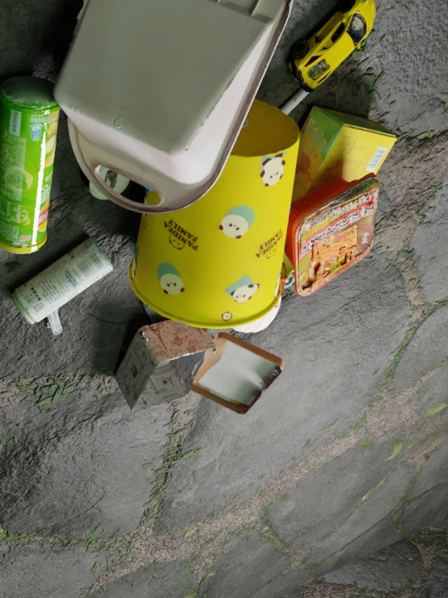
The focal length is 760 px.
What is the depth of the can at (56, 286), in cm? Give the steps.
Edge pixels: (20, 314), (105, 254)
Real span: about 15.1 cm
Span in the image = sqrt((105 - 20)^2 + (314 - 254)^2) = 104 px
Distance = focal length * real span / span in the image = 760 * 15.1 / 104 = 110.3 cm
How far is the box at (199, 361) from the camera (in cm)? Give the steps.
Edge pixels: (120, 363), (282, 370)
Real span: about 29.0 cm
Span in the image = sqrt((282 - 120)^2 + (370 - 363)^2) = 162 px
Distance = focal length * real span / span in the image = 760 * 29.0 / 162 = 136.0 cm
